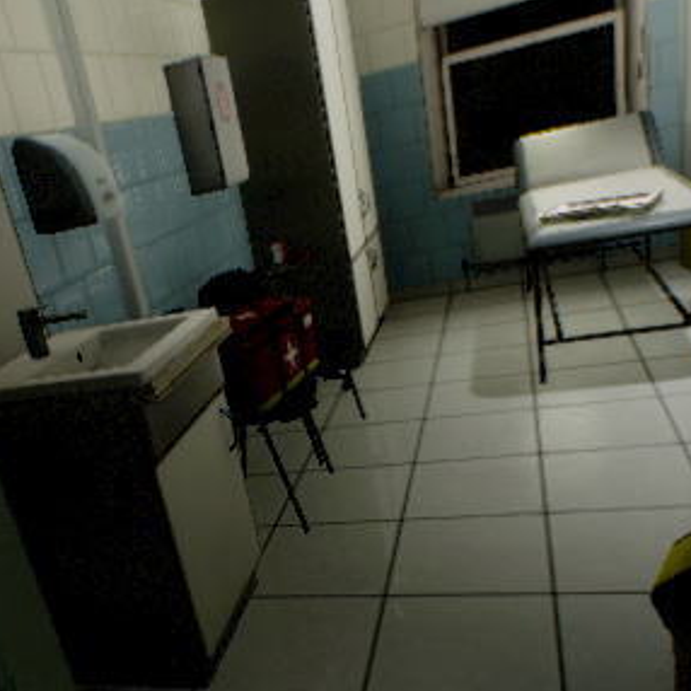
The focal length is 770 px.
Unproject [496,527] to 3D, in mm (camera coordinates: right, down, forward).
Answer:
(512, 658, 2776)

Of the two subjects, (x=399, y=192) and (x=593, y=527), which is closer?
(x=593, y=527)

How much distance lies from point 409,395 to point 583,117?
270 centimetres

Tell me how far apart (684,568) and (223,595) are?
1.22 m

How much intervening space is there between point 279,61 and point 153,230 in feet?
4.71

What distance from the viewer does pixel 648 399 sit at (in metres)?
3.66

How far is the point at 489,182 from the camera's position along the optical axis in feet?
19.7

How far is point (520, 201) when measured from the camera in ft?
16.6

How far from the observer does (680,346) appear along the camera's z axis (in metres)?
4.25

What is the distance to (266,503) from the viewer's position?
323cm

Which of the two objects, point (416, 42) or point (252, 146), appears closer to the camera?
point (252, 146)

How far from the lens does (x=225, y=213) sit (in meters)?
4.44

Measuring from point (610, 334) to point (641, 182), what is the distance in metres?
1.06

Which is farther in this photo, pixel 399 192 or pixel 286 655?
pixel 399 192

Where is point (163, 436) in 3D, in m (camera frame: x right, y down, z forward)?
(-0.48, 0.24, 1.94)

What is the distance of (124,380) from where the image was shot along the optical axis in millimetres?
1825

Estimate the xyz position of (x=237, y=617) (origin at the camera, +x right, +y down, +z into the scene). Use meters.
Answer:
(-0.35, 0.89, 2.41)

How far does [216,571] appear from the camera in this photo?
7.19 feet

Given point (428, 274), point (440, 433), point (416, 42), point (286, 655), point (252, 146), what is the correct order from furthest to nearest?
point (428, 274) > point (416, 42) > point (252, 146) > point (440, 433) > point (286, 655)

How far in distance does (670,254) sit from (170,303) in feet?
12.5

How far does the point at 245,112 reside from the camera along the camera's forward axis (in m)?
4.51

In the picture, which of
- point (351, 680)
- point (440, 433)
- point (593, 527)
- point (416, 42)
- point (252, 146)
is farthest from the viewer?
point (416, 42)

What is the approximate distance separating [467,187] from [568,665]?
4.40 meters
